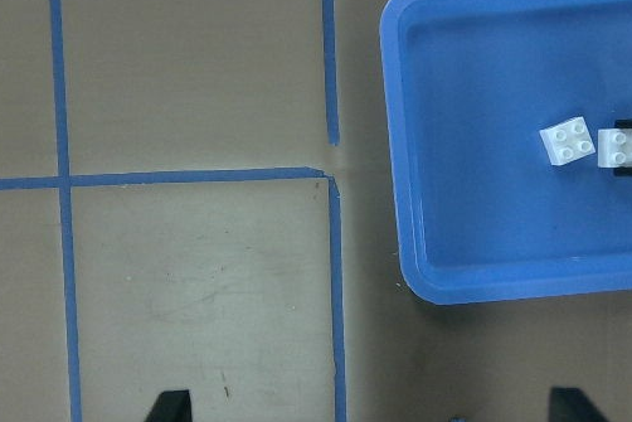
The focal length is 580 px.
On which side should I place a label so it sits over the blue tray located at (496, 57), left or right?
right

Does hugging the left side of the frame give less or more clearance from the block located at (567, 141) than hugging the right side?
more

